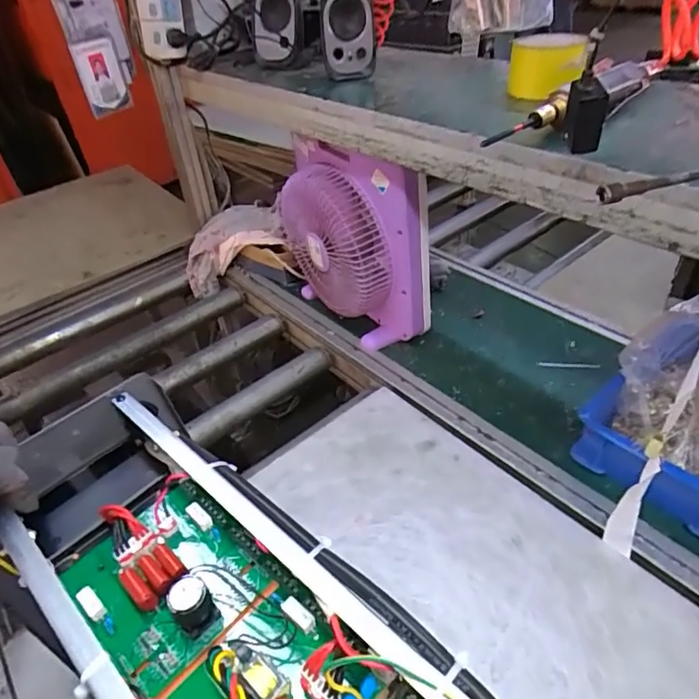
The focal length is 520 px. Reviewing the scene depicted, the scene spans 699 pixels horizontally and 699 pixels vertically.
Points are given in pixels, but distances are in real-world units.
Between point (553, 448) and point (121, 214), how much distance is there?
4.013 ft

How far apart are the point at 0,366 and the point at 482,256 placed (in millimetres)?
1078

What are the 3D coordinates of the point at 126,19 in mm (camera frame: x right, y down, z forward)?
(-435, -645, 1000)

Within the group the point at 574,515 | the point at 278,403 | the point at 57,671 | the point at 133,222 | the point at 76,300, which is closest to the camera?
the point at 57,671

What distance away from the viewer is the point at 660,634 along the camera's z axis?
540mm

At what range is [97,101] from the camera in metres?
0.82

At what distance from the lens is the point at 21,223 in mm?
1486

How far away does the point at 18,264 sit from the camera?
1.40 metres

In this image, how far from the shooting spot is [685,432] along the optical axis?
65.0cm

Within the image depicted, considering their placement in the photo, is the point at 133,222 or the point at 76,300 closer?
the point at 76,300

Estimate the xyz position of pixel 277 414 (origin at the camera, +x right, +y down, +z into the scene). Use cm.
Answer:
(-21.4, 19.1, 152.3)

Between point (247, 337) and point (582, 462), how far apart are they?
24.67 inches

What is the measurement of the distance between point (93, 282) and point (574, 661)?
115.6 cm

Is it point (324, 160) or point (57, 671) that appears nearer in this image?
point (57, 671)

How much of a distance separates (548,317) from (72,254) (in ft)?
3.94

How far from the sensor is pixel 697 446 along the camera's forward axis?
0.64 metres

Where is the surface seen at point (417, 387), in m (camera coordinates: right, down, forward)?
(0.109, 0.060, 0.834)

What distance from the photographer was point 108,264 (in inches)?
49.66

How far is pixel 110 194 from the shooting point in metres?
1.45

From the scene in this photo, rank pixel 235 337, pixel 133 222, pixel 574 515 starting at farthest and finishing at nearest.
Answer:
pixel 133 222 > pixel 235 337 > pixel 574 515

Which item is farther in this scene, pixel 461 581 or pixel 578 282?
pixel 578 282

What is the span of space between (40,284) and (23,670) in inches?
41.65

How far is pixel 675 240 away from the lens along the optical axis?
457mm
